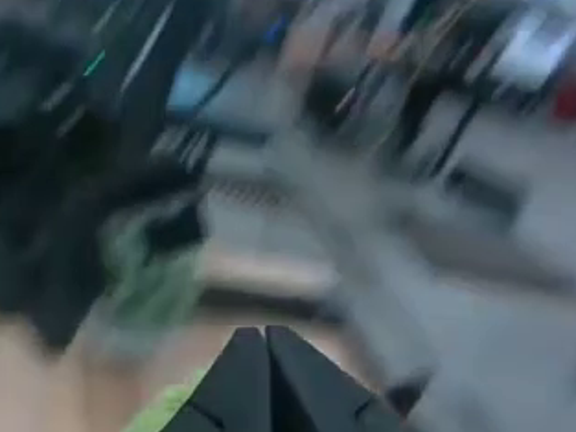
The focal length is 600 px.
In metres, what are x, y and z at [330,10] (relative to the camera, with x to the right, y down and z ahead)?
(0.314, -1.640, 4.964)

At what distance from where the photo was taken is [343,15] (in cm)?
497.8

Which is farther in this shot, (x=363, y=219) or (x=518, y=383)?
(x=363, y=219)

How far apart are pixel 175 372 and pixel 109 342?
0.088 m

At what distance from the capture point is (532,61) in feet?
17.301

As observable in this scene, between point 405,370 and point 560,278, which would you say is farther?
point 560,278

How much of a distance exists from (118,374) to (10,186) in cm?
40.3

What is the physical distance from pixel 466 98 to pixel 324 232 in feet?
7.893

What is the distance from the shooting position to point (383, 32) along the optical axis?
5032 mm

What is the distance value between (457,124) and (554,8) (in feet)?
3.676

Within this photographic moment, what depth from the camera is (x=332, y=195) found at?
409.8 cm

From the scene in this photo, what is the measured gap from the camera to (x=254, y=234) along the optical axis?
302.3cm

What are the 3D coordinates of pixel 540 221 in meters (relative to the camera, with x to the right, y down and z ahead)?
(1.967, 0.053, 5.098)

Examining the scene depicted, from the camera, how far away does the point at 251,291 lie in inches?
35.33

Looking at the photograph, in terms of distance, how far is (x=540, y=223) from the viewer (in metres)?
5.065

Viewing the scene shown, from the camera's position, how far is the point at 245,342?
0.097 metres

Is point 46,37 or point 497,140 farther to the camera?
point 497,140
